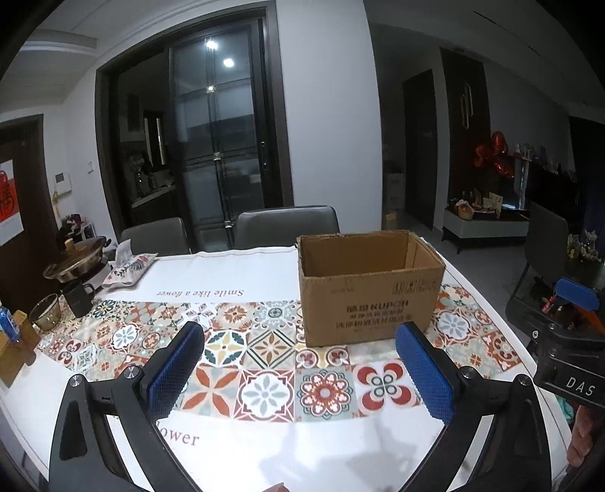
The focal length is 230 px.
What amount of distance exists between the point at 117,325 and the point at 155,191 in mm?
2682

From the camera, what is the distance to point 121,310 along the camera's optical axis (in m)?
0.50

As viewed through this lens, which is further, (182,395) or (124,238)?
(124,238)

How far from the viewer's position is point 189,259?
0.77 meters

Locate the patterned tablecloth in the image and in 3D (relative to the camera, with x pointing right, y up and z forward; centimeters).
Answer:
[264,394], at (-5.4, -20.9, 30.9)

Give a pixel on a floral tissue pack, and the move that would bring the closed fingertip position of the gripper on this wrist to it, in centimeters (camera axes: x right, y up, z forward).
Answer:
[130,267], offset (-55.8, 0.3, 48.9)

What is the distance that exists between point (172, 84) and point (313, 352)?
1857 mm

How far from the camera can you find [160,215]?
2263mm

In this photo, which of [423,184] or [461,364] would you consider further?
[423,184]

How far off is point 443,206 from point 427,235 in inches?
16.59

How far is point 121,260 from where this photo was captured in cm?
63.0

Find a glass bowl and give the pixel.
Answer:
[45,312]

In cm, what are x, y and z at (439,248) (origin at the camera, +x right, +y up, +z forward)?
(151.0, 10.1, 219.9)

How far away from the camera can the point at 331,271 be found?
1.562 feet

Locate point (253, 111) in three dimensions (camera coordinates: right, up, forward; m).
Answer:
(-0.298, 0.949, 1.276)

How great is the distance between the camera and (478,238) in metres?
2.07

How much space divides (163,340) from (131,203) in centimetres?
197.5

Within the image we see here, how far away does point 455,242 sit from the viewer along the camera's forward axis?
2.21m

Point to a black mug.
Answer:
(77, 298)

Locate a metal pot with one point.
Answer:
(77, 260)

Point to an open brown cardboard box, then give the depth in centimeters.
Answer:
(371, 298), 33.3 centimeters

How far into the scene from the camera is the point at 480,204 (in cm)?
200.1

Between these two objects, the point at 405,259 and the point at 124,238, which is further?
the point at 124,238
